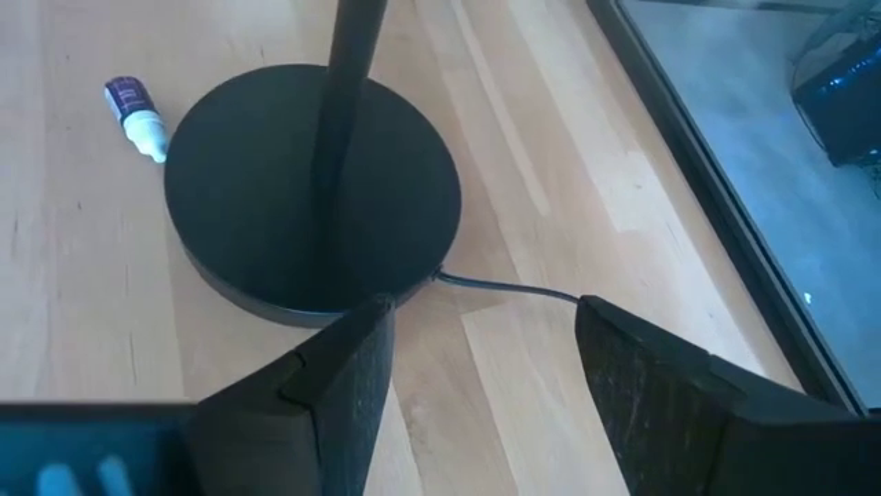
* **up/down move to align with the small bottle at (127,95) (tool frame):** Up: 50mm
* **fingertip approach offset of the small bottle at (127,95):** 143mm
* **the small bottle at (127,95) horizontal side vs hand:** Left
